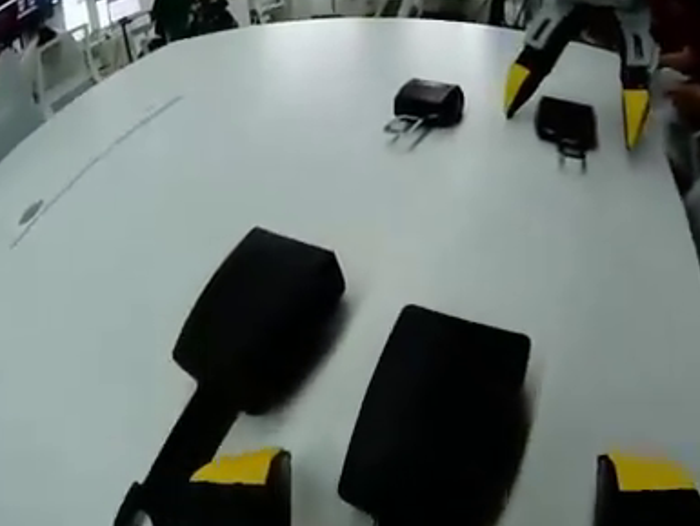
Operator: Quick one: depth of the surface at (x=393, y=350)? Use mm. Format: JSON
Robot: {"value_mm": 129}
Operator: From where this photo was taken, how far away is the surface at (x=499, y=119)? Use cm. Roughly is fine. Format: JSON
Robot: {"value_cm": 30}
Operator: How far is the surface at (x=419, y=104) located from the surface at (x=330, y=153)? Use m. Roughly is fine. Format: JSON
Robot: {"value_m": 0.08}
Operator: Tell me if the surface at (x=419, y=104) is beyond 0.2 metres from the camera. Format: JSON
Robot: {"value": true}
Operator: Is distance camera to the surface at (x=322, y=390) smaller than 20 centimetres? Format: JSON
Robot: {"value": true}
